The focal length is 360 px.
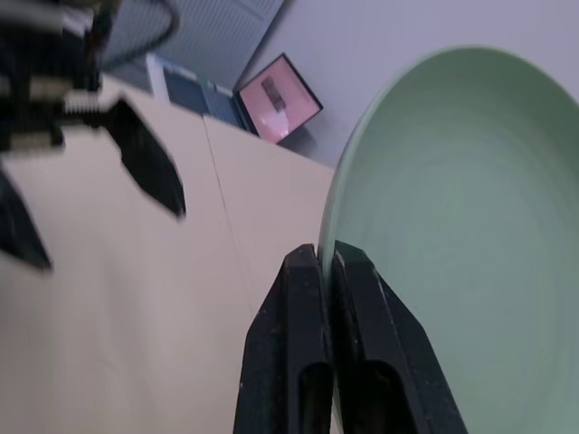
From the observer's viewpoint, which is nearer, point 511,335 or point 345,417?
point 345,417

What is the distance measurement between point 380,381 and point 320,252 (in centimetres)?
3.1

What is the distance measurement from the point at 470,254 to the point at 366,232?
0.054 m

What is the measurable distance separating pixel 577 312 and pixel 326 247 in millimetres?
146

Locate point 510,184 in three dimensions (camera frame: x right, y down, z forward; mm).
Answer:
(98, -14, 153)

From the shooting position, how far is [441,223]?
0.436 feet

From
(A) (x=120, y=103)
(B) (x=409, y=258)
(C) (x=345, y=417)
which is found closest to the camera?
(C) (x=345, y=417)

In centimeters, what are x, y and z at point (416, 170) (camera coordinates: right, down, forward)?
(4.7, -1.7, 12.8)

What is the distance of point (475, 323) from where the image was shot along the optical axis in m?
0.136

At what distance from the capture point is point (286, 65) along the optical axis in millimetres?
1089

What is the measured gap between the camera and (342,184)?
8.6cm

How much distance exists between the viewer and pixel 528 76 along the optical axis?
5.51 inches

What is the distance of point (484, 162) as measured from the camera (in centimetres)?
14.7

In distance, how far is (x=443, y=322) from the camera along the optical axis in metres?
0.128

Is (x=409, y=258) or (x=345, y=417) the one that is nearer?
(x=345, y=417)

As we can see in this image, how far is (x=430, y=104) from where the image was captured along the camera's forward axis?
0.126 meters

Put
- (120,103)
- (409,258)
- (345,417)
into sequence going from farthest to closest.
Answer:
(120,103) > (409,258) > (345,417)

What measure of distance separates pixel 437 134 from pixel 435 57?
0.089 feet

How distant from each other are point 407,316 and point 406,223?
62 millimetres

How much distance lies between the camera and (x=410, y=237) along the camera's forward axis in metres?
0.125

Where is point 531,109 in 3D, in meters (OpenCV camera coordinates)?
(0.104, -0.045, 0.149)

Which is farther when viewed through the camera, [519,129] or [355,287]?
[519,129]

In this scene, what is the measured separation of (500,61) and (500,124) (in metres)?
0.026
